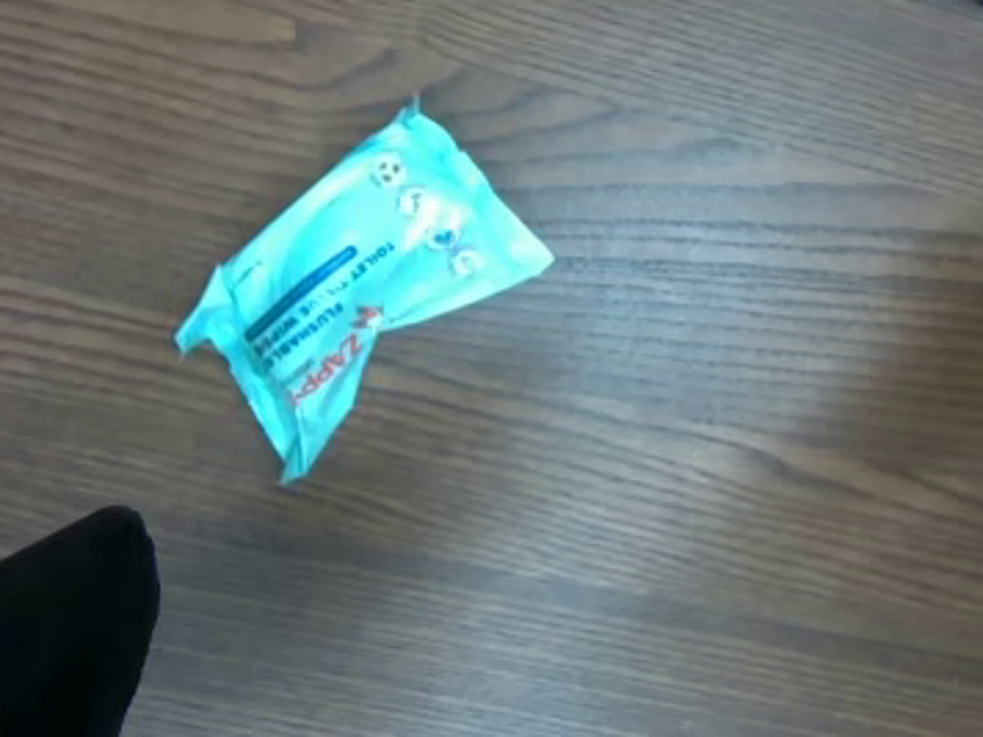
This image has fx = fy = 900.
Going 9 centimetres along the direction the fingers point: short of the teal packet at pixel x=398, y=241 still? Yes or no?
yes
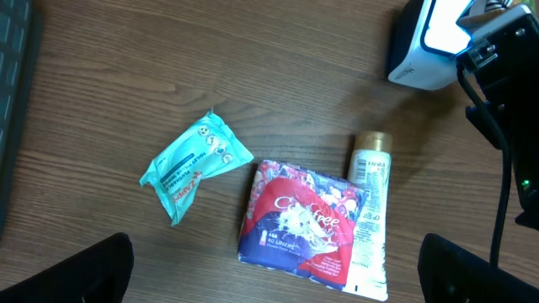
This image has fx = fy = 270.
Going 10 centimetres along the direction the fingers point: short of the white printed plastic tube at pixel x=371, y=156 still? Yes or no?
yes
